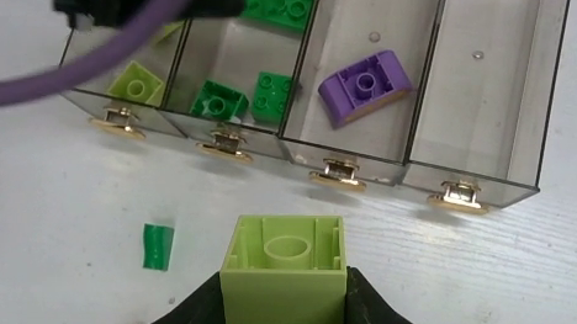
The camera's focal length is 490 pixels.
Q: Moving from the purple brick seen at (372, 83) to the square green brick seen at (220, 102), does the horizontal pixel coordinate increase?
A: No.
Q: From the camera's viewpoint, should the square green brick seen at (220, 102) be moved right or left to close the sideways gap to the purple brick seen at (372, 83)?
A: Right.
